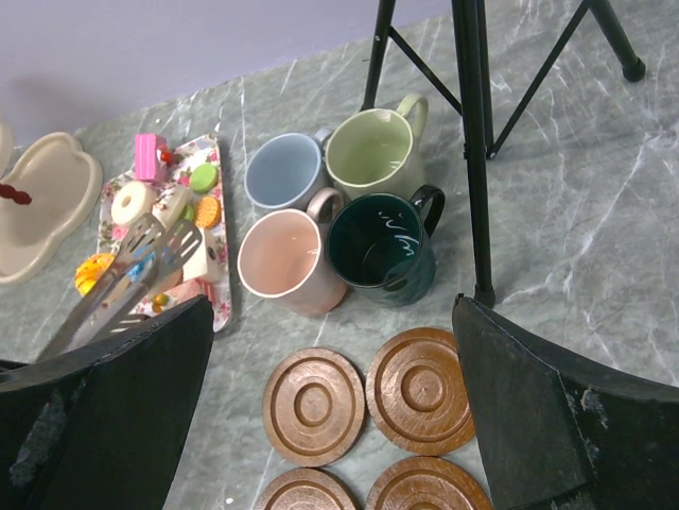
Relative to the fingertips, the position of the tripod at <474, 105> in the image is higher.
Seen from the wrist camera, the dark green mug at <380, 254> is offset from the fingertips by 3.8 cm right.
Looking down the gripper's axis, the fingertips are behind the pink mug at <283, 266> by 19.1 cm.
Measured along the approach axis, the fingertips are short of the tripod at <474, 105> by 16.0 cm.
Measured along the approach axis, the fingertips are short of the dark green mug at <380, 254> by 19.2 cm.
